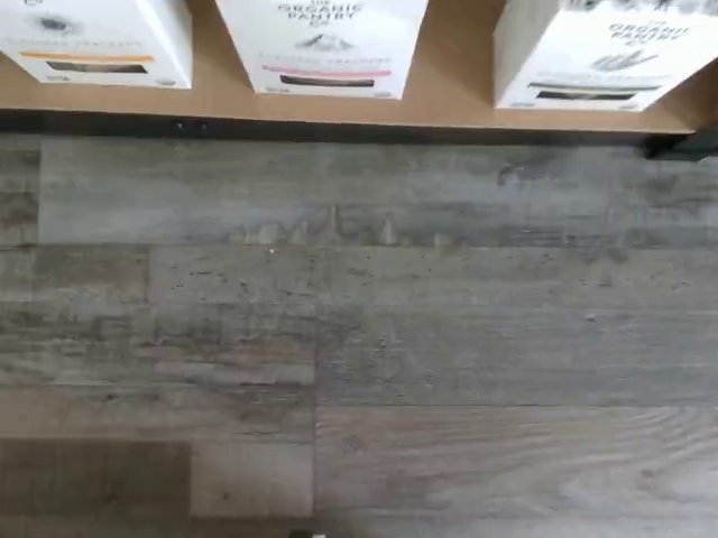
### How far is the spot at x=598, y=167 from where the picture was taken?
about 24.6 in

### Tell me how far into the scene the spot at x=549, y=231 sits, measured from the camera.
about 24.4 in

### What's the camera depth reading for the spot at x=496, y=465?
about 23.6 in

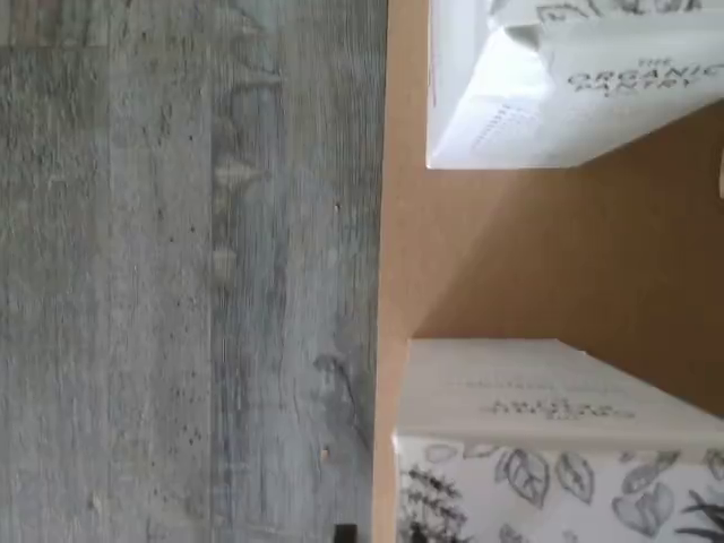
### How far is the spot at x=666, y=307 from where the picture was taken?
about 11.8 in

### Tell me how far into the scene the spot at x=41, y=278 sits, measured from the camera.
about 14.6 in

### What's the camera depth reading for the spot at x=160, y=341?
about 14.7 in

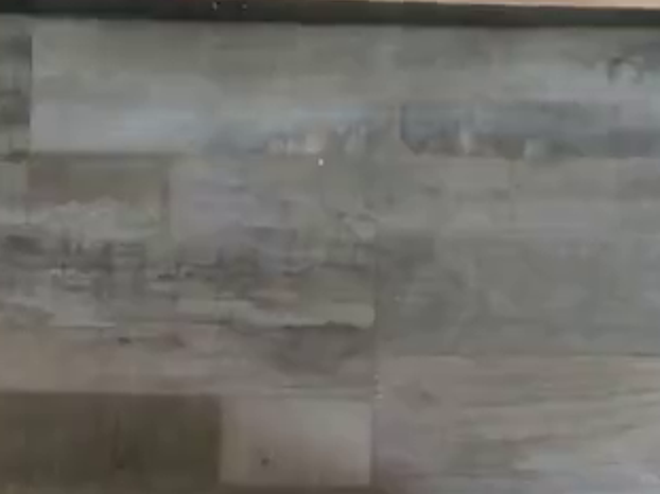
### How far is the spot at x=325, y=359 from where the picture was taken?
about 35.6 in

### Tell me how far into the scene the spot at x=644, y=174 sits, measured from the camera.
about 35.9 in

### What's the camera depth reading for the spot at x=15, y=484?
about 35.6 in

